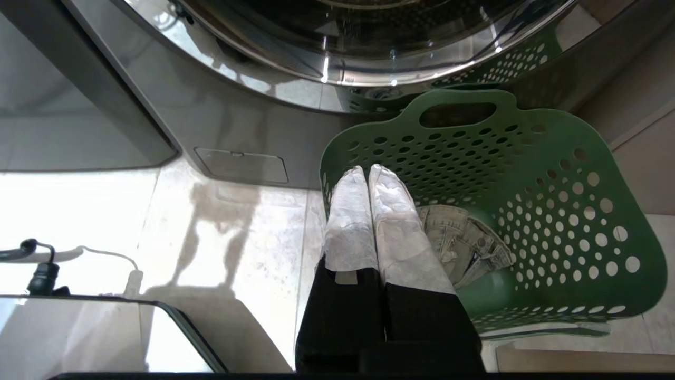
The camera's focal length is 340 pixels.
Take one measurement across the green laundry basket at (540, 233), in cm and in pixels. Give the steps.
Real span ≈ 35.2 cm
Edges: (393, 119), (641, 312)
Span in the image = √((641 - 393)² + (312 - 119)²) = 314 px
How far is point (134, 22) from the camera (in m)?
0.370
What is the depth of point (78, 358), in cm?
38.5
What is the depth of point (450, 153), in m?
0.536
